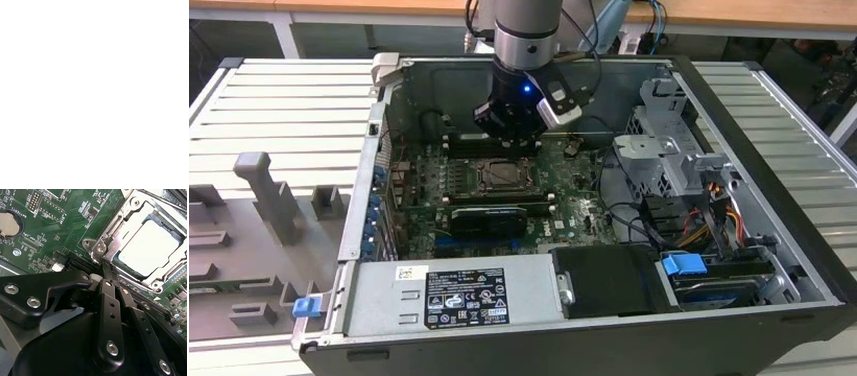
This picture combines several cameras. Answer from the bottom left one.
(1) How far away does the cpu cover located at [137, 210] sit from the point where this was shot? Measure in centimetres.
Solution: Roughly 12.0 cm
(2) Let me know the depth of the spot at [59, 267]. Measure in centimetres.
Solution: Roughly 14.0 cm
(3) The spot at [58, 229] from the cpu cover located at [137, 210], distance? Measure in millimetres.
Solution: Roughly 69 mm
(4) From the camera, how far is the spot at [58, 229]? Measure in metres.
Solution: Roughly 0.138 m
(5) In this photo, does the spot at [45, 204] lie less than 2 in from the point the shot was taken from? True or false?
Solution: False
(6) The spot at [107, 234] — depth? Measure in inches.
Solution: Roughly 5.2 in
